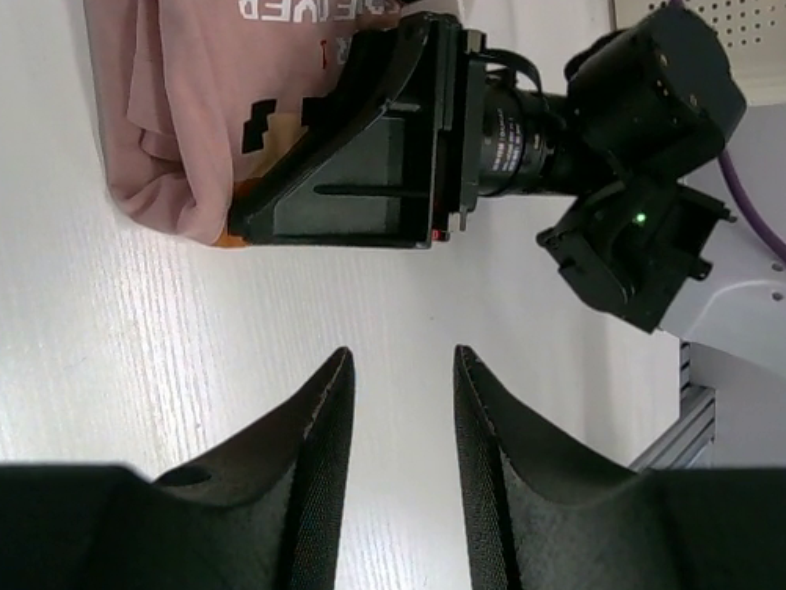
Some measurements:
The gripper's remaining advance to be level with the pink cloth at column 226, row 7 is 15.9 cm.
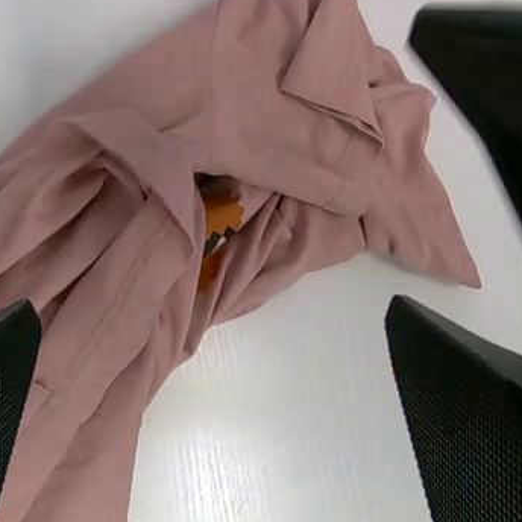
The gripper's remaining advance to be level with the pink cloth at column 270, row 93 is 23.3 cm.
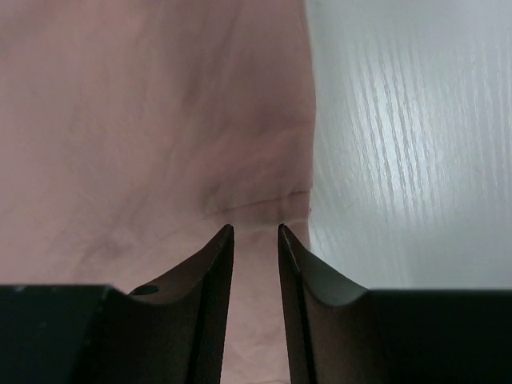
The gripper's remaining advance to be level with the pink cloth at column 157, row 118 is 5.9 cm.
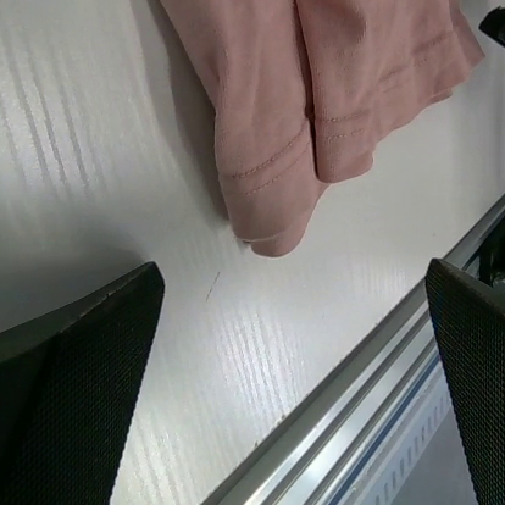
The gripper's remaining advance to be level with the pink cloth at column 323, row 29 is 7.9 cm.
